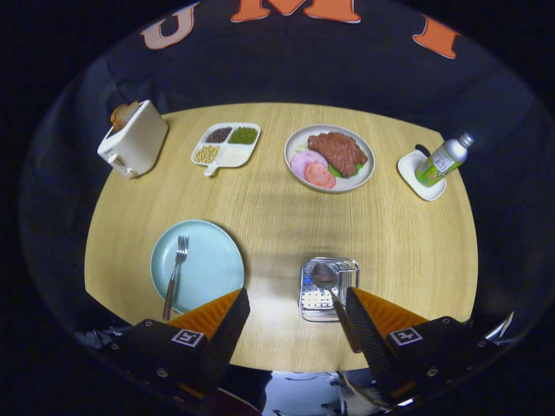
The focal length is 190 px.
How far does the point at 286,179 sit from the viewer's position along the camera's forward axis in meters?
0.394

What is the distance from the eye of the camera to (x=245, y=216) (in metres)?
0.367

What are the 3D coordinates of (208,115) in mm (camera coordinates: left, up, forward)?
(232, 345, 526)

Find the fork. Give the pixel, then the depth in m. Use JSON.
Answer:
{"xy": [170, 292], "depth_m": 0.278}

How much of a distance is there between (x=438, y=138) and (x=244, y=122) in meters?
0.623

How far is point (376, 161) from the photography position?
15.55 inches

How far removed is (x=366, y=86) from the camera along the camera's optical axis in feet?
1.449

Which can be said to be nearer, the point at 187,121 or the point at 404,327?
the point at 404,327

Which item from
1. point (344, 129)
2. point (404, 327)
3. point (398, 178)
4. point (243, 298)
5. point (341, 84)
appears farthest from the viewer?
point (341, 84)

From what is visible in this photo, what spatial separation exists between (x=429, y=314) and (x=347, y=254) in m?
0.251

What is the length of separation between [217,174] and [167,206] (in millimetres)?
146

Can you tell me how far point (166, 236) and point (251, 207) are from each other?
0.623 feet

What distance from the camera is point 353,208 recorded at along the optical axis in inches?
13.86

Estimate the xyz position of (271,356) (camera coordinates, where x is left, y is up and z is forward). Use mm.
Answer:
(22, -306, 245)

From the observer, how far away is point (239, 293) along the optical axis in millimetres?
132

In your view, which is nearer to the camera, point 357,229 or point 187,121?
point 357,229

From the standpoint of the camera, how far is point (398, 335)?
5.4 cm

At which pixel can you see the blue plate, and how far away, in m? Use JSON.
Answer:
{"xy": [217, 266], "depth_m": 0.323}

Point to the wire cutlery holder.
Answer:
(313, 299)

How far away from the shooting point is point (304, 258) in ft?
1.058
